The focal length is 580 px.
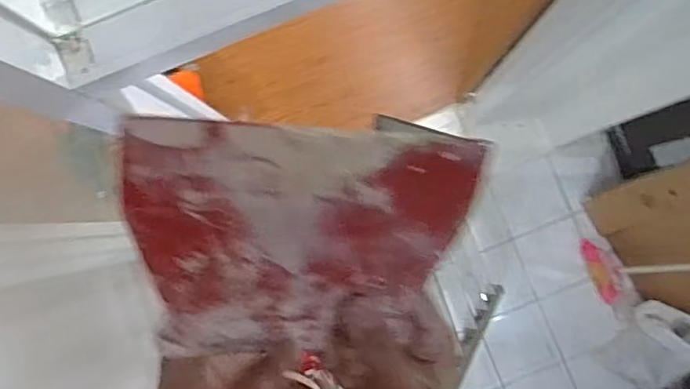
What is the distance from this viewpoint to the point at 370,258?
0.299m

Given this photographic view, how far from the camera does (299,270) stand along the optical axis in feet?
0.958

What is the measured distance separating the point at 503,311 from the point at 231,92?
152.8 centimetres

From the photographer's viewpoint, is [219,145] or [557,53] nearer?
[219,145]

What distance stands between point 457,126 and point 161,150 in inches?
93.20

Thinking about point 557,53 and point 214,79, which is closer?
point 557,53

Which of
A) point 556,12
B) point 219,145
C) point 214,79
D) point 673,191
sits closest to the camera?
point 219,145

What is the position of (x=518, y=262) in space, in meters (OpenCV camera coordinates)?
(0.768, 0.300, 2.564)

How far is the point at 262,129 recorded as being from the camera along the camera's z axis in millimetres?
252

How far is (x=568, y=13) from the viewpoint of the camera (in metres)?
1.751

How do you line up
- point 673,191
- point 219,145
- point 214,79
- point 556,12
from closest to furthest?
point 219,145, point 556,12, point 673,191, point 214,79

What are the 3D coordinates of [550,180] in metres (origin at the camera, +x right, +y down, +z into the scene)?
(0.894, -0.060, 2.520)

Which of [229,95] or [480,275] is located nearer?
[480,275]

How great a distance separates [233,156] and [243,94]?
235.7 cm

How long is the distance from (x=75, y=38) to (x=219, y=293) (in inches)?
14.20

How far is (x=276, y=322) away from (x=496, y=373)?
7.941 feet

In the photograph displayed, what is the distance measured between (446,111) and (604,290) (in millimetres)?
1031

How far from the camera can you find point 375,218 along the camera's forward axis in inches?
11.40

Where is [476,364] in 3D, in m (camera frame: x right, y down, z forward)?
(0.576, 0.744, 2.542)

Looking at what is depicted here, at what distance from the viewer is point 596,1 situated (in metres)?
1.644

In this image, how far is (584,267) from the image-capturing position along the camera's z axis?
8.322 ft

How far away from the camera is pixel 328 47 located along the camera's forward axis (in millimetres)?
2672

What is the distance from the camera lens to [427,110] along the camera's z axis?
278.3 centimetres
